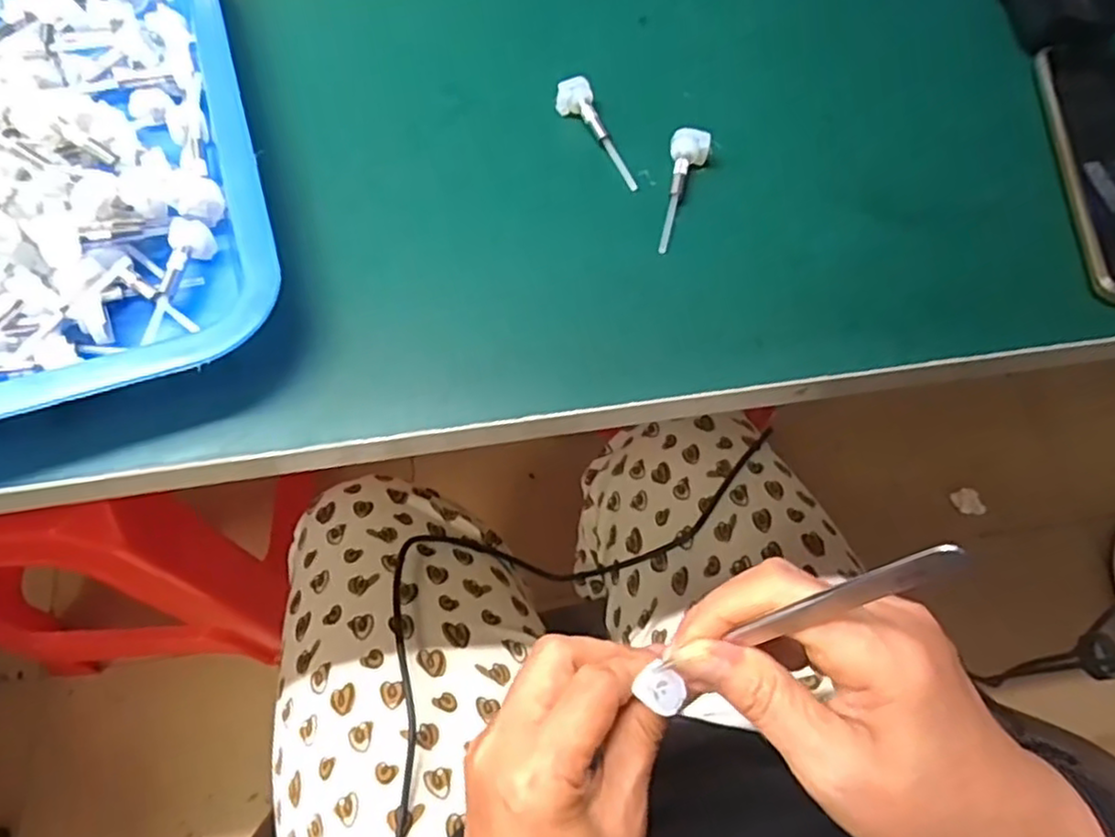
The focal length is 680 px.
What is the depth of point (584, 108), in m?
0.329
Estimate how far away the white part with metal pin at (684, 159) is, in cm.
32.3
